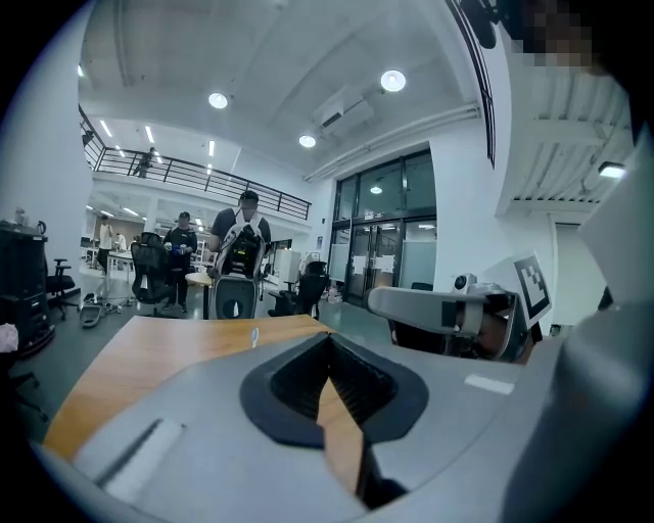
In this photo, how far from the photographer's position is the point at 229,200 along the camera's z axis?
4017 millimetres

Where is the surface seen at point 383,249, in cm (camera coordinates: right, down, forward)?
(159.8, -23.3, 402.7)

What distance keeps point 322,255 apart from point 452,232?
383.9cm

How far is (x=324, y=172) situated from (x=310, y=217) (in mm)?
1827

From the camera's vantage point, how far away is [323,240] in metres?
5.332

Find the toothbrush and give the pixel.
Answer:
(254, 335)

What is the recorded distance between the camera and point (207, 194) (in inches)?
142.90

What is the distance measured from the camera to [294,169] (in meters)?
5.486

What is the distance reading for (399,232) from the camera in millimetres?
3716

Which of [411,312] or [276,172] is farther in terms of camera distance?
[276,172]

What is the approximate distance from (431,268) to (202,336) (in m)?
3.933

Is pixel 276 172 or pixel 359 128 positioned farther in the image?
pixel 276 172

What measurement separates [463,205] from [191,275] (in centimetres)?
484.0

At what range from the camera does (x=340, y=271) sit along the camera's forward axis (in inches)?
199.77

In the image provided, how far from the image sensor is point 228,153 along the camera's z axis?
506.1cm

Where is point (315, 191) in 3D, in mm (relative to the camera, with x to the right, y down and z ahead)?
(-396, -2736, 5987)

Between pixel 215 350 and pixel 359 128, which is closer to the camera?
pixel 215 350

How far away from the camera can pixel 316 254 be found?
543.8 cm
